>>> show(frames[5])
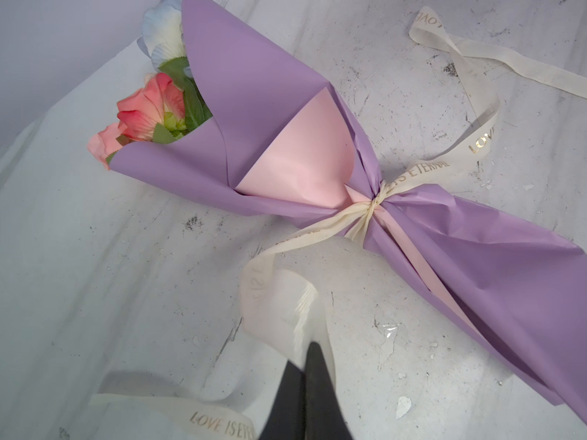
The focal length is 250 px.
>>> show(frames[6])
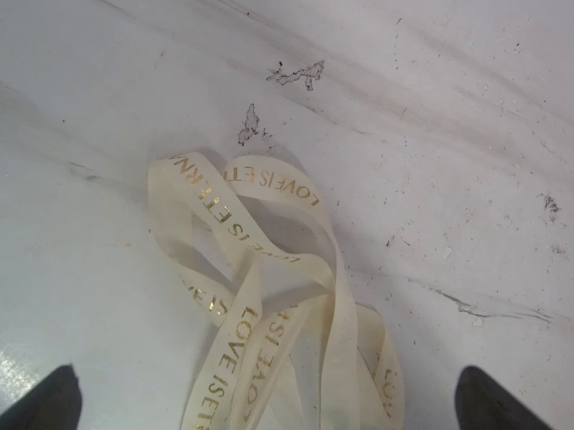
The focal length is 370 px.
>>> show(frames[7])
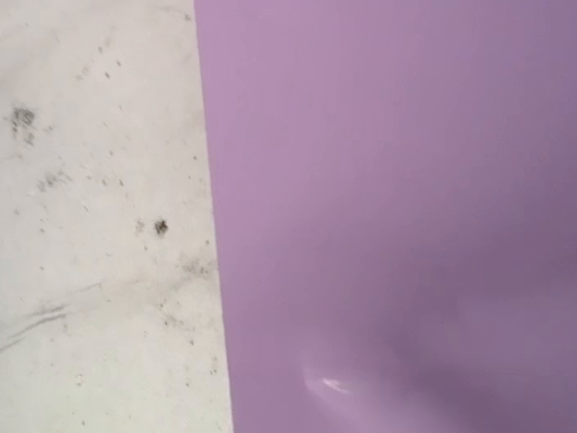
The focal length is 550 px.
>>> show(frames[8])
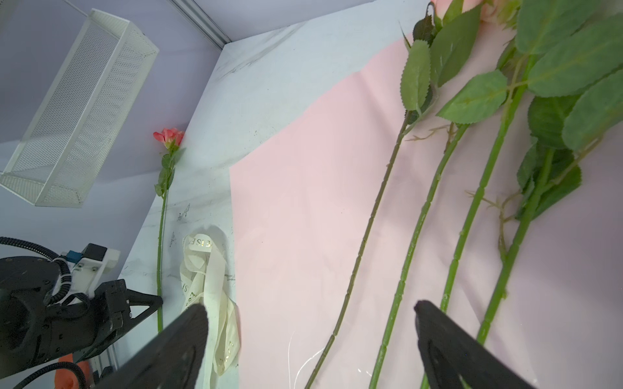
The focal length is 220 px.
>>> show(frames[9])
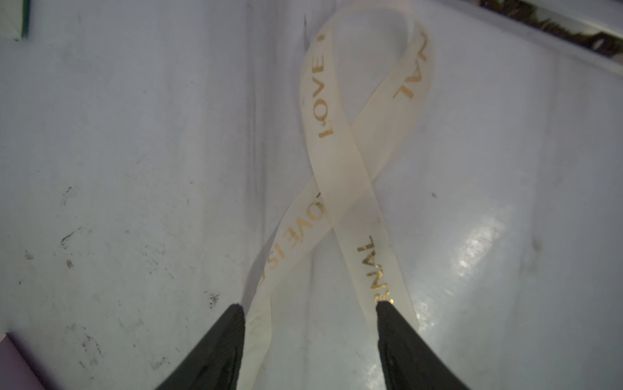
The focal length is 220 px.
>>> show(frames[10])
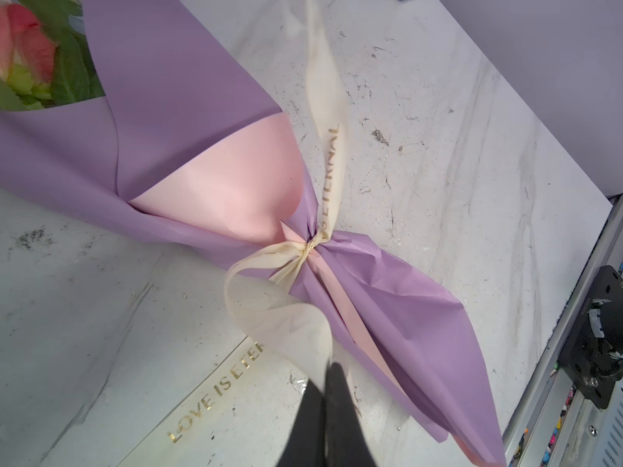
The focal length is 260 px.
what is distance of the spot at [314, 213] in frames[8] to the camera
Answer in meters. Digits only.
0.270

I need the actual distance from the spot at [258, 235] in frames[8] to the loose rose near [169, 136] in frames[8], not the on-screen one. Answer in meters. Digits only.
0.412

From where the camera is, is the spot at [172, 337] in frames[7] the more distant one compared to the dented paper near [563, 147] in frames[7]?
yes

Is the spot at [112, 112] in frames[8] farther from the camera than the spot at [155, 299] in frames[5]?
yes

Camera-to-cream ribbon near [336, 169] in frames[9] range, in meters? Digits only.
0.116

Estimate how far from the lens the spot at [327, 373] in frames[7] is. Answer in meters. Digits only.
0.183

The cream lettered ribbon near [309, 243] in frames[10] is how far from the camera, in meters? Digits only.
0.201

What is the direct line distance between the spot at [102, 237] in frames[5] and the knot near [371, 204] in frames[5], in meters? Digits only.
0.331

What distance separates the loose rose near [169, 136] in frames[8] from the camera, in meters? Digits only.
0.553

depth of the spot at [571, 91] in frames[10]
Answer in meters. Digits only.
0.454

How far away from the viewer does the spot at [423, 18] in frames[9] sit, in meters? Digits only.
0.096

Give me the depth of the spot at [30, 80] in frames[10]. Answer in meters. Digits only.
0.208

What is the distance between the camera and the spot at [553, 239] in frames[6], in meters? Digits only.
0.341

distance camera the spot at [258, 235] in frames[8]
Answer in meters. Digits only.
0.313

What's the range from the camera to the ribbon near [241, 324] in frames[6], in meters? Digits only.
0.236

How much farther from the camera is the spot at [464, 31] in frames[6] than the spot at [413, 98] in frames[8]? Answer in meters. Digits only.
0.122

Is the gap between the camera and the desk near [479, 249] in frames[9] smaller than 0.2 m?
yes

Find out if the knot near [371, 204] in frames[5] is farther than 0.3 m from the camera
no

